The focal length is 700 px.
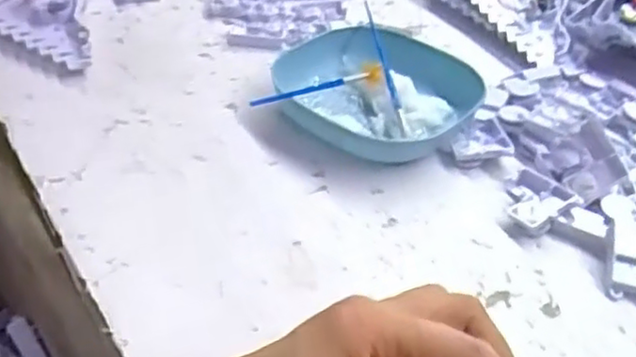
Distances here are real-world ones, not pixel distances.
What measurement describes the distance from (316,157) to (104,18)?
0.845 ft

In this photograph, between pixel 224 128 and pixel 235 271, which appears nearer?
pixel 235 271

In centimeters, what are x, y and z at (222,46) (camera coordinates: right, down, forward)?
(-8.1, -11.1, 58.9)

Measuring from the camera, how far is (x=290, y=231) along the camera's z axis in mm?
427

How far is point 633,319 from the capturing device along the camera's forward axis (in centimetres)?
39.9

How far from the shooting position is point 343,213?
443 millimetres

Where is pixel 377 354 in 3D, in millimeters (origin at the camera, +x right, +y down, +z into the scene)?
(20, 59, 234)

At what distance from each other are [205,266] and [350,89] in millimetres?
200

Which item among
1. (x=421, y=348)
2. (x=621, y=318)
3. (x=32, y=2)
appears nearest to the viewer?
(x=421, y=348)

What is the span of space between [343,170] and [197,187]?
0.327 feet

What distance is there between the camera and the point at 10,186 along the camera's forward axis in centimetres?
92.5

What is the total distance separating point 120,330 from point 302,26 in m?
0.336

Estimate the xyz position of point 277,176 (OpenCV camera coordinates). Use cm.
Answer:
(-2.7, -0.1, 46.5)

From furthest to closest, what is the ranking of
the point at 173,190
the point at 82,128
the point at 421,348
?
the point at 82,128
the point at 173,190
the point at 421,348

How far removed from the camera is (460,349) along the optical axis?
0.234 metres

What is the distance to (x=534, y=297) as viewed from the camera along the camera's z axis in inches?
15.96

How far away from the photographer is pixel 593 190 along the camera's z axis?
454mm

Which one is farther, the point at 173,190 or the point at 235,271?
the point at 173,190

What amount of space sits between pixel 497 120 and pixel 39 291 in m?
0.714

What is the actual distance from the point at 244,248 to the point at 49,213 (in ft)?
0.394

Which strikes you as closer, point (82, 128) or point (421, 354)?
point (421, 354)

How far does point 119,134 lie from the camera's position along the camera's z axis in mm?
486

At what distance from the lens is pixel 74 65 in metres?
0.528
